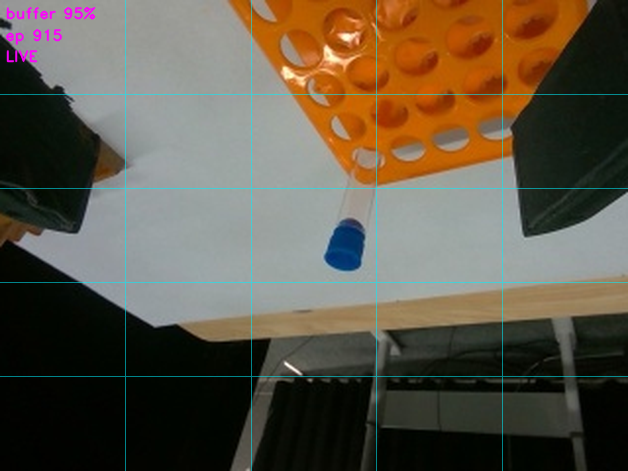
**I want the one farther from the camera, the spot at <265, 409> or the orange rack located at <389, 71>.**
The spot at <265, 409>

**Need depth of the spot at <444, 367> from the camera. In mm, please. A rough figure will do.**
Approximately 2078 mm

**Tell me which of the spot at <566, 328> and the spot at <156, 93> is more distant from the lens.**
The spot at <566, 328>

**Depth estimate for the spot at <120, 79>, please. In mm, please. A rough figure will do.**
Approximately 289 mm

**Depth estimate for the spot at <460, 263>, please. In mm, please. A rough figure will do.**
Approximately 360 mm

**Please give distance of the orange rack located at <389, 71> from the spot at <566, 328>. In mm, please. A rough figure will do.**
Approximately 1636 mm

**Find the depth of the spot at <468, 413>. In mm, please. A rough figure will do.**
Approximately 1580 mm

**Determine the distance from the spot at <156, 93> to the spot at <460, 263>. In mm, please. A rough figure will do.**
Approximately 269 mm

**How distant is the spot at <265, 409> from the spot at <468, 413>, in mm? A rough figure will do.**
Approximately 1515 mm

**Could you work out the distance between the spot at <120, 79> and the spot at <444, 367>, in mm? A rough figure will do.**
Approximately 2095 mm

